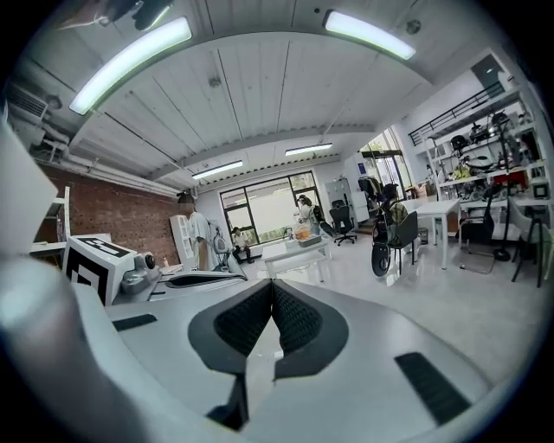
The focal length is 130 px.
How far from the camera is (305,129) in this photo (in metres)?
2.55

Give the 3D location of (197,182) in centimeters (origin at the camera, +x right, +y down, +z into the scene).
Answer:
(-248.6, -111.6, 384.6)

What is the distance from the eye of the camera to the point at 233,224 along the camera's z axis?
450.0 cm

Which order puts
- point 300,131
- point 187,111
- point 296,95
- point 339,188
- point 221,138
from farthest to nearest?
1. point 339,188
2. point 300,131
3. point 221,138
4. point 296,95
5. point 187,111

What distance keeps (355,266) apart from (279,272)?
1494 millimetres

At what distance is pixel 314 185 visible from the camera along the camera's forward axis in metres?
4.57

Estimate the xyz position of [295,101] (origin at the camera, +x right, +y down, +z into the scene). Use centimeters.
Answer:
(35.3, -187.2, 171.2)

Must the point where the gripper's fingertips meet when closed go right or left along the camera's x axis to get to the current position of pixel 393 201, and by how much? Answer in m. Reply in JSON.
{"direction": "right", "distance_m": 1.601}

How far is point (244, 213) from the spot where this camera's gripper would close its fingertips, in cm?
454.2

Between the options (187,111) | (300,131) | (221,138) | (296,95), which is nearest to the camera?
(187,111)

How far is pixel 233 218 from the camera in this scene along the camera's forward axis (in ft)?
14.78

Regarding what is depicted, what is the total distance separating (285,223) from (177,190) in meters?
3.55

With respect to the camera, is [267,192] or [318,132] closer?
[318,132]

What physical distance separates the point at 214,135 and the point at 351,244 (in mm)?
4024

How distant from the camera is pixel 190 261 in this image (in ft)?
9.88

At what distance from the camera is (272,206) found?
4.61 m

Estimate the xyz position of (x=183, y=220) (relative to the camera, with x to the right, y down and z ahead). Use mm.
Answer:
(-2563, 113, 3294)

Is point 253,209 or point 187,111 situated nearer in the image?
point 187,111

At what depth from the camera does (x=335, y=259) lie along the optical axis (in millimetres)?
2611

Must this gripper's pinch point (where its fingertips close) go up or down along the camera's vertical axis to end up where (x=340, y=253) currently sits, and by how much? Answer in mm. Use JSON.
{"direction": "down", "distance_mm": 828}

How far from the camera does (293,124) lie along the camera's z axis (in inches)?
92.02

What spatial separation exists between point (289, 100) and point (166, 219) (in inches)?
152.99

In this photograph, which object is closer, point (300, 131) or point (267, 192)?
point (300, 131)

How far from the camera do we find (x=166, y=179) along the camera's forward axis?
2.91m

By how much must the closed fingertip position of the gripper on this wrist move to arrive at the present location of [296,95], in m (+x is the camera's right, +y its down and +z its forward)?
(0.356, -1.928, 1.475)

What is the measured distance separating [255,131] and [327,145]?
5.759ft

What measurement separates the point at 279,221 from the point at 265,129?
9.908ft
